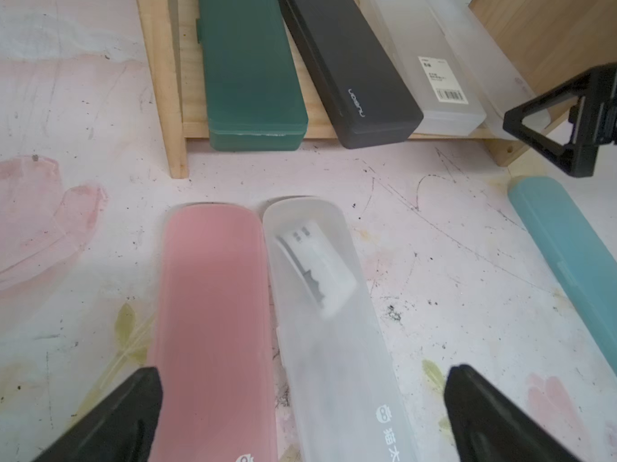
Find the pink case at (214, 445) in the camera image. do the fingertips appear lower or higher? In the camera image, the fingertips appear higher than the pink case at (214, 445).
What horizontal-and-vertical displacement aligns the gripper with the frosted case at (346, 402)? Go 0.031 meters to the right and 0.125 meters down.
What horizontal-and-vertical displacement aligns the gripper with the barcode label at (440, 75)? Go 0.126 meters to the right and 0.067 meters up.
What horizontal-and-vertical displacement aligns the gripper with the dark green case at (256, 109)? Go 0.032 meters to the left and 0.053 meters up.
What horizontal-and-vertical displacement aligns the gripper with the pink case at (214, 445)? Go 0.052 meters to the left and 0.106 meters down.
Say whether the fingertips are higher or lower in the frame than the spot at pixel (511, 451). The fingertips are higher in the frame.
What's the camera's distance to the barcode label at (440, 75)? 0.279 meters.
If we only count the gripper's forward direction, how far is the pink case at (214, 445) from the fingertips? About 0.038 meters.
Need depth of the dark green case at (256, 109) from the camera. Estimated at 0.206 meters.
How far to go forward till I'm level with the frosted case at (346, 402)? Around 0.075 meters forward.
